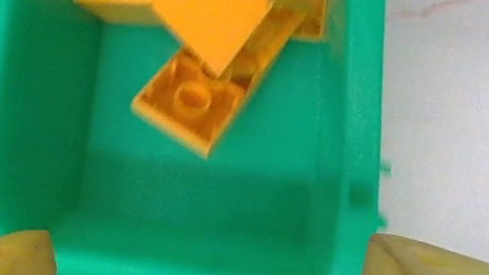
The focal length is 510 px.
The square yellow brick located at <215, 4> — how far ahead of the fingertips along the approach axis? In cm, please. roughly 8.9cm
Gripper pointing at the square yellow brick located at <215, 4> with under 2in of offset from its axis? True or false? true
